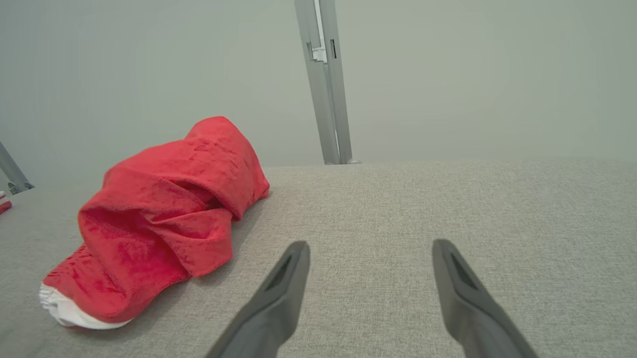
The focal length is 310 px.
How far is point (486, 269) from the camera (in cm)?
23.5
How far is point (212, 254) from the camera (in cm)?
24.2
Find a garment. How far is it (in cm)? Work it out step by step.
Position in the image: (182, 189)
Edges: (111, 168), (180, 281)
Size in the image = √((180 − 111)² + (281 − 168)²) = 132 px
Physical size ≈ 10.0 cm
Distance from the camera = focal length × physical size / size in the image = 310 × 10.0 / 132 = 23.5 cm
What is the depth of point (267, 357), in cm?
7.4
